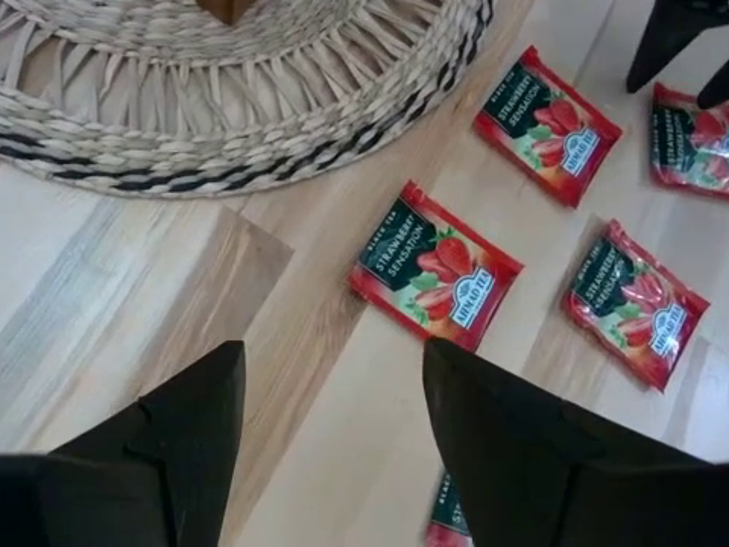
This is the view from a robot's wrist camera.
The red sachet seen at (x=538, y=122) width?

73 mm

